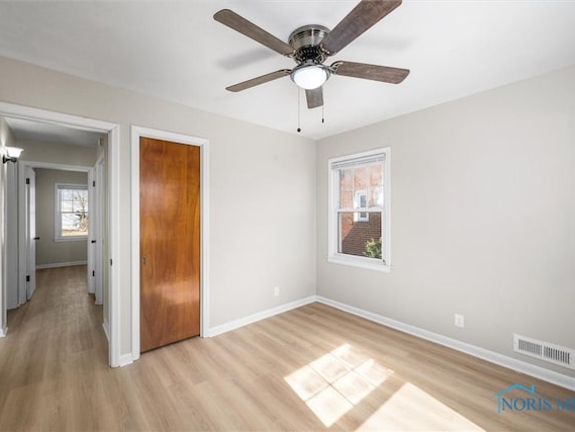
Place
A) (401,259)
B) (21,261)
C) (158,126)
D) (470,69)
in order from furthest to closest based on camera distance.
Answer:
(21,261) > (401,259) > (158,126) > (470,69)

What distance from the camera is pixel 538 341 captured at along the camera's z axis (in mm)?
2336

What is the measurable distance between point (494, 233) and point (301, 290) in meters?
2.49

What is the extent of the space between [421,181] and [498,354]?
5.87ft

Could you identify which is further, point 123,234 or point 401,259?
point 401,259

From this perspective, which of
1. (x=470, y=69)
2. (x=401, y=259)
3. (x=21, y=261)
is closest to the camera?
(x=470, y=69)

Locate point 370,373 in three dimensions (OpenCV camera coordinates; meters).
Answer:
(0.72, 1.37, 2.36)

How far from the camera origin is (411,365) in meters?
2.49

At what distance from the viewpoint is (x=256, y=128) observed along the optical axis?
3.51m

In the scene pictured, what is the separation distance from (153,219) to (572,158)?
368 cm

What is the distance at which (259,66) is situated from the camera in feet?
7.00

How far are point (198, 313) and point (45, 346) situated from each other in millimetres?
1545

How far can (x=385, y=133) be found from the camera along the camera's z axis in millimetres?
3376

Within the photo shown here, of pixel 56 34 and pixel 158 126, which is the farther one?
pixel 158 126

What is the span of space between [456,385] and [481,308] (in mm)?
824

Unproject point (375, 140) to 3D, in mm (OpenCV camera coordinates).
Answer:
(1118, -966, 3479)

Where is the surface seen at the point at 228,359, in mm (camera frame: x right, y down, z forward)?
(-566, 1380, 2582)

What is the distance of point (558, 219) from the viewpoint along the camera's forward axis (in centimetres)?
225

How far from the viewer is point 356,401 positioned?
203 cm

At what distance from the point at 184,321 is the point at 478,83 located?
3711 mm

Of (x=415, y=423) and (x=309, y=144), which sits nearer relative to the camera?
(x=415, y=423)

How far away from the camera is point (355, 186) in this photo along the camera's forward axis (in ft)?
12.7

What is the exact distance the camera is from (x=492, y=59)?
2098mm
